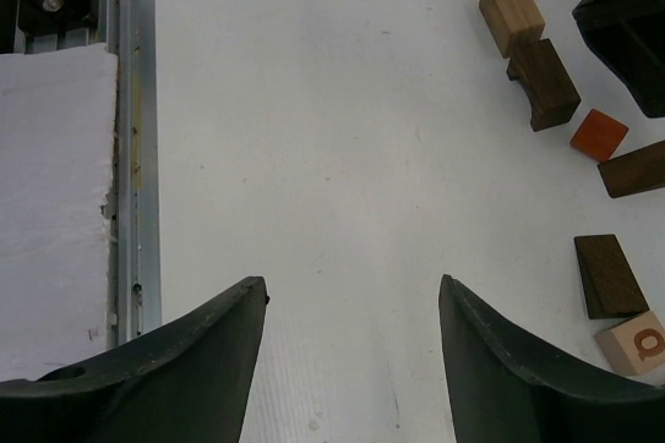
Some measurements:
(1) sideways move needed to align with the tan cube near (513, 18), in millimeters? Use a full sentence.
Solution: Measured left/right from the fingertips, the tan cube near (513, 18) sits 115 mm to the right.
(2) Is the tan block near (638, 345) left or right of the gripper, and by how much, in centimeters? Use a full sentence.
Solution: Measured sideways from the fingers, the position of the tan block near (638, 345) is 16.8 cm to the right.
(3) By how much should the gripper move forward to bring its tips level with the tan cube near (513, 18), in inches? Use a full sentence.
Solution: The axial distance from the jaws to the tan cube near (513, 18) is 11.2 in.
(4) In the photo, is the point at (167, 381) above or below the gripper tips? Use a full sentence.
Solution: In the photo, the point at (167, 381) is below the gripper tips.
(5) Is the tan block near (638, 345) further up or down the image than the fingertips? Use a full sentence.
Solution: In the image, the tan block near (638, 345) appears further down.
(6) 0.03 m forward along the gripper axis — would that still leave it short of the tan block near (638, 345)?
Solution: Yes.
